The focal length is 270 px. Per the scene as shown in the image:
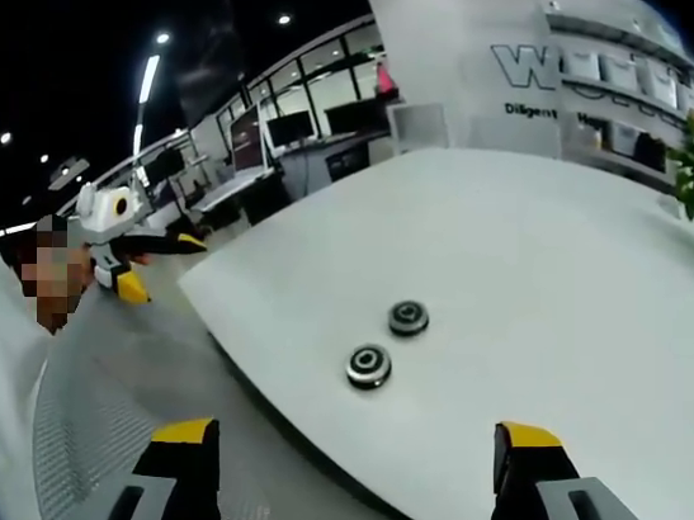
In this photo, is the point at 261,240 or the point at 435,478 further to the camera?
the point at 261,240

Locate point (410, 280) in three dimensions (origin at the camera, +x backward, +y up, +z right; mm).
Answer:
(-345, -27, 83)

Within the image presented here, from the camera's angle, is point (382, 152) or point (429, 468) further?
point (382, 152)

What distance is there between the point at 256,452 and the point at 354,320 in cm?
18.3

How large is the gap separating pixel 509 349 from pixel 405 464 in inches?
5.80

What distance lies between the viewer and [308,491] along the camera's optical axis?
0.508 feet

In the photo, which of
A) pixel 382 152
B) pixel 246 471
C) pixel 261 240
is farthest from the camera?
pixel 382 152

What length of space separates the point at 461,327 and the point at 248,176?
2.792 ft

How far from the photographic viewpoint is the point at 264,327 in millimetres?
334

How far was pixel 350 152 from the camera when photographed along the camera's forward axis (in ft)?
7.563

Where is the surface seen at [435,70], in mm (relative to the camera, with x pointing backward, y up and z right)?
(-1919, 1784, 776)

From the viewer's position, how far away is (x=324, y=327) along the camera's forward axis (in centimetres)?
30.8

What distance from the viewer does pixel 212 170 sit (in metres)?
4.209

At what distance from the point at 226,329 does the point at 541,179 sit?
834 mm

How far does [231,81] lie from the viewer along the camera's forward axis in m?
0.567

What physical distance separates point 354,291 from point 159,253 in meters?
0.285

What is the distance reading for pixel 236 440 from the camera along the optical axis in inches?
8.27

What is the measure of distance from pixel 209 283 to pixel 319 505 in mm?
461

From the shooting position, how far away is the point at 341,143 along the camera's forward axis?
7.274 ft

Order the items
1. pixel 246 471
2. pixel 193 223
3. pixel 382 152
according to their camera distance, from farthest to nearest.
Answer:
pixel 193 223
pixel 382 152
pixel 246 471

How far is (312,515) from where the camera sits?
0.129 metres

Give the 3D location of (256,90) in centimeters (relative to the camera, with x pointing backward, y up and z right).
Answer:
(-414.2, 325.8, -170.0)

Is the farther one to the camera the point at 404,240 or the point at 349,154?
the point at 349,154
